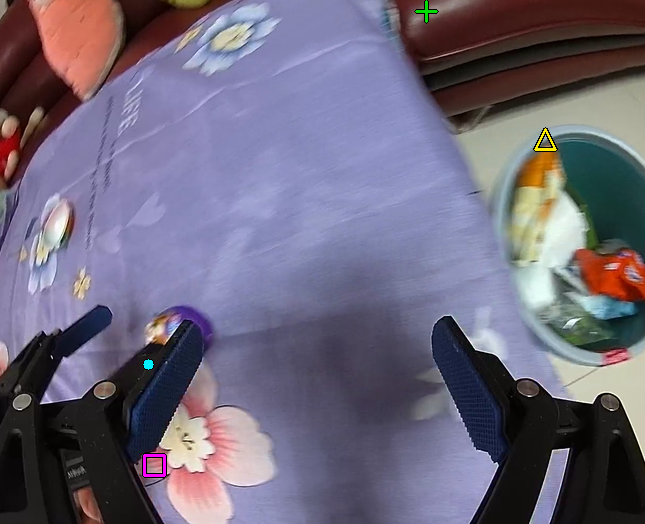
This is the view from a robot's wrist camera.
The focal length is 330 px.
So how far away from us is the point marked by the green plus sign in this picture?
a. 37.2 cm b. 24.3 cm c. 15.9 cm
a.
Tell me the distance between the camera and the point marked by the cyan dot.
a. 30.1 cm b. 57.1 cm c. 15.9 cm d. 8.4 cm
d.
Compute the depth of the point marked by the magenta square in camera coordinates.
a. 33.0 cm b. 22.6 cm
b.
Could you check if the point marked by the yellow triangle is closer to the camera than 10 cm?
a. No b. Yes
a.
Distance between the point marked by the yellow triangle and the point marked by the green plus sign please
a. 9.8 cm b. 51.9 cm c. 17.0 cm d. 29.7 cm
d.
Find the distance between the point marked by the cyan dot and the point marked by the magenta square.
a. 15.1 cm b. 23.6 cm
b.
